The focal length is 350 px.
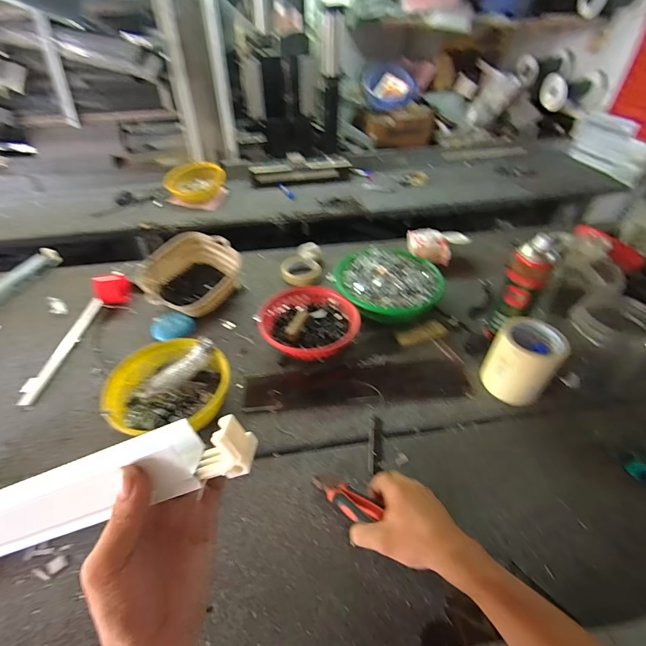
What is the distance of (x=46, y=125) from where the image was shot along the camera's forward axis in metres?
1.597

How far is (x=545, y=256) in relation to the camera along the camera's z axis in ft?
2.081

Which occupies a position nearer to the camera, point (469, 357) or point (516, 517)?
point (516, 517)

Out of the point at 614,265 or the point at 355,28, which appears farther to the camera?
the point at 355,28

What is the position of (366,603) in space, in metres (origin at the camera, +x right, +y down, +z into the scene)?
(0.052, 0.343, 0.434)

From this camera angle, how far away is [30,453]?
554 mm

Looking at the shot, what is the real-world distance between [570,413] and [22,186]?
7.931ft

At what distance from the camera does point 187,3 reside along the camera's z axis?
1362 millimetres

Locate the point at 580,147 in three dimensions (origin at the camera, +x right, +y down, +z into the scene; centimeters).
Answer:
(144.0, -98.7, 203.7)

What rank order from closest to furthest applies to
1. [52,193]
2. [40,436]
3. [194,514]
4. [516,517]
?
[194,514] → [516,517] → [40,436] → [52,193]

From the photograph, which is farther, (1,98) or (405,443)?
(1,98)

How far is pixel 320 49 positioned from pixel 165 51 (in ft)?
2.138

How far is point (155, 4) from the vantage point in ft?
4.452

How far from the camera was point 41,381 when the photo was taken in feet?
2.217

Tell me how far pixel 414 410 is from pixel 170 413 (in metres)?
0.420

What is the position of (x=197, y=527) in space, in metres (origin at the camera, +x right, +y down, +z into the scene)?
(-0.103, 0.168, 0.286)

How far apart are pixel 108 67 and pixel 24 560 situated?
1.817m

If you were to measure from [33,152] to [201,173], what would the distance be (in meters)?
0.853

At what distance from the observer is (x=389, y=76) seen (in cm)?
172.3

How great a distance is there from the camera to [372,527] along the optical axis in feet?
1.386

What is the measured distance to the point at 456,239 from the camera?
3.268 feet

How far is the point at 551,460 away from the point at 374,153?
1.794m

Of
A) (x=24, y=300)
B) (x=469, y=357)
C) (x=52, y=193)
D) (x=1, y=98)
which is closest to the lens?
(x=469, y=357)
